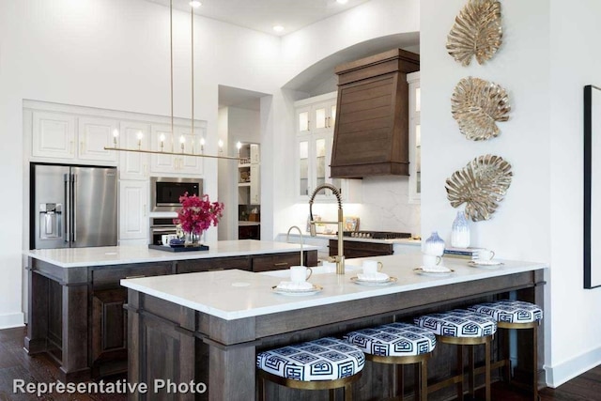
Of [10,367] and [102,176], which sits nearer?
[10,367]

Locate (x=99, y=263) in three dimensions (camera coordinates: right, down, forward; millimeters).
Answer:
(-1403, 438, 3486)

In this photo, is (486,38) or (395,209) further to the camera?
(395,209)

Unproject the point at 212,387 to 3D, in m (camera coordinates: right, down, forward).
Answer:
(-0.34, 0.72, 1.94)

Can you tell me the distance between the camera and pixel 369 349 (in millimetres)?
2354

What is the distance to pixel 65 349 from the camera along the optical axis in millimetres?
3469

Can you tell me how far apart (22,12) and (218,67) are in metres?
2.35

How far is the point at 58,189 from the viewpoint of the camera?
5.35 metres

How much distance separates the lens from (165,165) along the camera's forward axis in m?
6.27

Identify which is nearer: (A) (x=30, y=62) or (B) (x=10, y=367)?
(B) (x=10, y=367)

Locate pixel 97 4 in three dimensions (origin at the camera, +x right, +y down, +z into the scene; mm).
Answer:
(-2297, -2217, 5652)

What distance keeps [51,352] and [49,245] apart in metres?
1.70

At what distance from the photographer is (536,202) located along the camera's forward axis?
340cm

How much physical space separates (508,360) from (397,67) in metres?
3.44

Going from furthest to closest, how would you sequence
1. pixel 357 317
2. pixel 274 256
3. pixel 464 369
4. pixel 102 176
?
pixel 102 176 > pixel 274 256 > pixel 464 369 > pixel 357 317

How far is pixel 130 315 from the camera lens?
2.60 m

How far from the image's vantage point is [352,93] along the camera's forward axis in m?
6.18

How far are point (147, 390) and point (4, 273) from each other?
345 cm

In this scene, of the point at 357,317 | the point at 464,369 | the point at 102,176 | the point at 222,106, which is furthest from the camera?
the point at 222,106

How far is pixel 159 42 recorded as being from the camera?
20.2ft

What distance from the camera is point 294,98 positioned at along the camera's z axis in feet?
24.5

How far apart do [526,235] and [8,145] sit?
4.88 meters

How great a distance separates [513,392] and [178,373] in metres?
2.26
